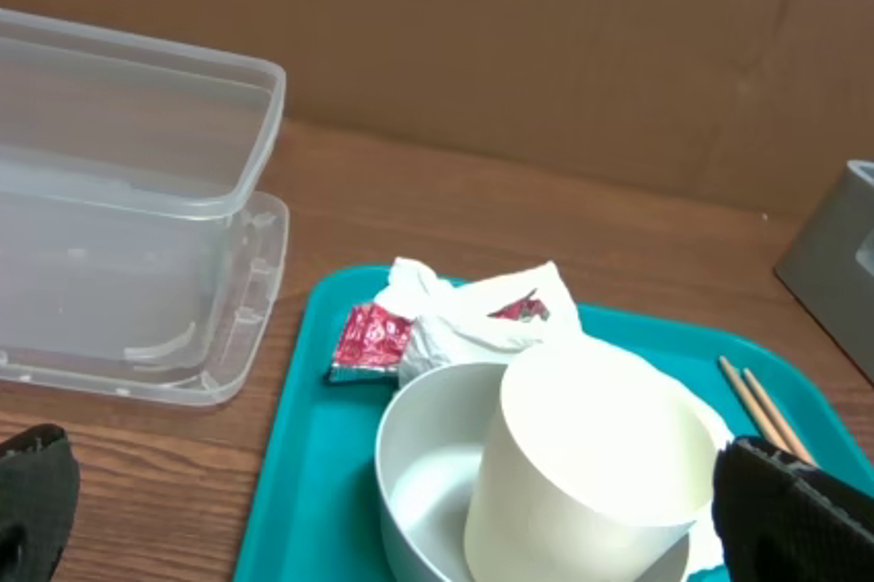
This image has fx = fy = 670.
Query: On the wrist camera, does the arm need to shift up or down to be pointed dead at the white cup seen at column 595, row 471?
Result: down
